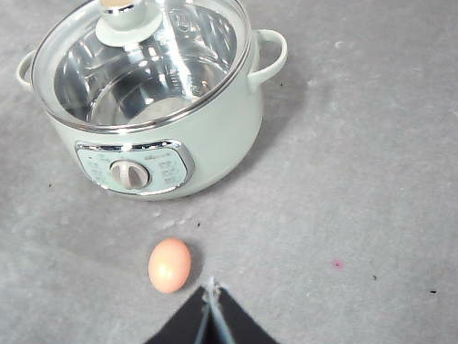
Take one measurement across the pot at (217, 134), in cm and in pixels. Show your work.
Real span ~ 22.9 cm
Opposite edges: (69, 150), (249, 21)
Span in pixels = sqrt((249 - 69)**2 + (150 - 21)**2) = 221 px
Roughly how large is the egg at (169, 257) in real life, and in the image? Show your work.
Real span ~ 5.7 cm
Opposite edges: (169, 238), (169, 293)
Span in pixels = 293 - 238 = 55 px
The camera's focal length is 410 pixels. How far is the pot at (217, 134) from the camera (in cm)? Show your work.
Distance = focal length * real span / span in pixels = 410 * 22.9 / 221 = 42.5 cm
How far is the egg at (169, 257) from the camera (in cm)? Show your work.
Distance = focal length * real span / span in pixels = 410 * 5.7 / 55 = 42.5 cm
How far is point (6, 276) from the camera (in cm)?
47.8
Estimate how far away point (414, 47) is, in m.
0.557
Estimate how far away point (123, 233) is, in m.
0.485
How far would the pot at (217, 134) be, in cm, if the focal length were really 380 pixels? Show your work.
Distance = focal length * real span / span in pixels = 380 * 22.9 / 221 = 39.4 cm
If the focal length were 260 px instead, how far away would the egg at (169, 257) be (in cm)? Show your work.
Distance = focal length * real span / span in pixels = 260 * 5.7 / 55 = 26.9 cm
